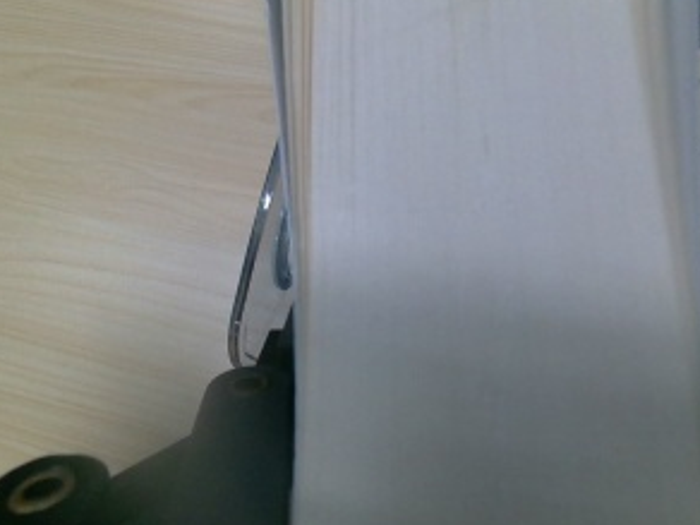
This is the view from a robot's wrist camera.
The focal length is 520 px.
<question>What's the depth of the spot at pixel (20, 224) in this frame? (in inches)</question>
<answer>approx. 12.9 inches</answer>
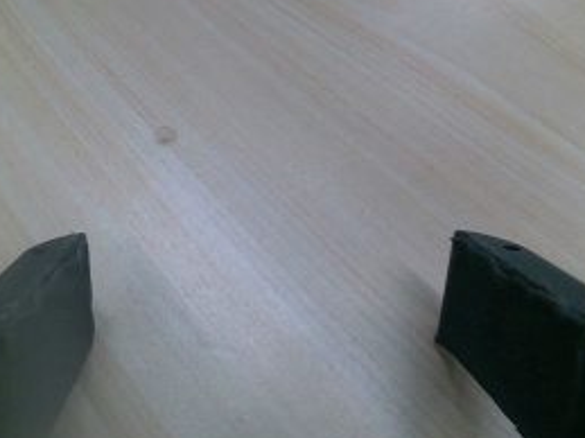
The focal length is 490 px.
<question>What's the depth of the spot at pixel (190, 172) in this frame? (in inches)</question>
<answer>approx. 4.9 inches</answer>
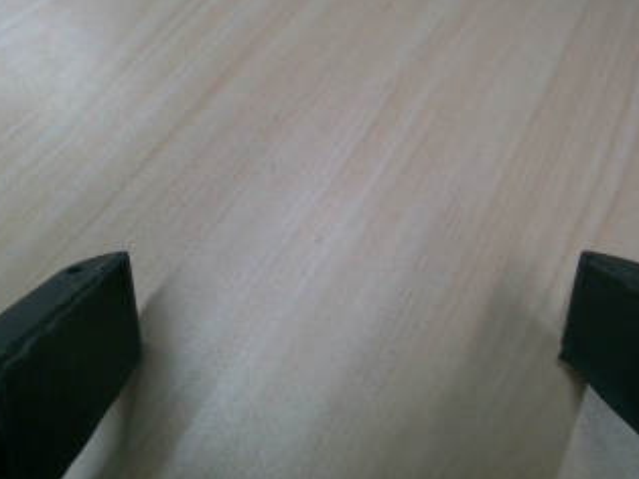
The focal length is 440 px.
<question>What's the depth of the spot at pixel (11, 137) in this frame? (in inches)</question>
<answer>approx. 4.9 inches</answer>
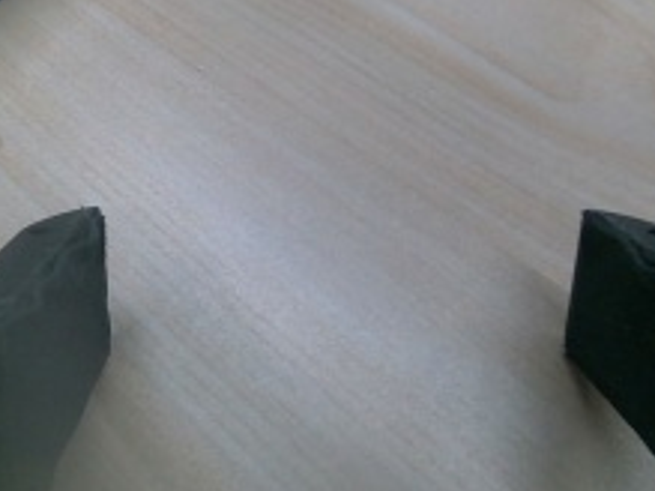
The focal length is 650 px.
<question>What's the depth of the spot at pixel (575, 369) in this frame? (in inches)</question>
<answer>approx. 4.2 inches</answer>
